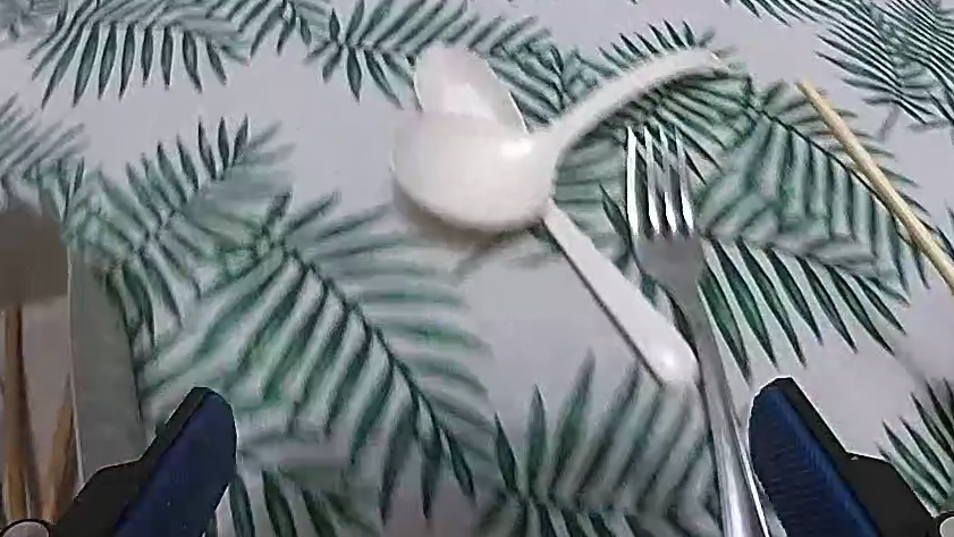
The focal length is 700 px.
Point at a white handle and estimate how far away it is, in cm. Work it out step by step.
Pixel: (650, 333)
Edge pixels: (548, 206), (690, 384)
Apparent size = √((690 − 548)² + (384 − 206)²) = 228 px
Physical size ≈ 7.9 cm
Distance from the camera = focal length × physical size / apparent size = 700 × 7.9 / 228 = 24.3 cm
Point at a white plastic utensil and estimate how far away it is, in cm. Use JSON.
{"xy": [454, 82], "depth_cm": 26.4}
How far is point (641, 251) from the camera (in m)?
0.246
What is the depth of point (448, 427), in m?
0.202
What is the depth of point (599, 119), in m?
0.266
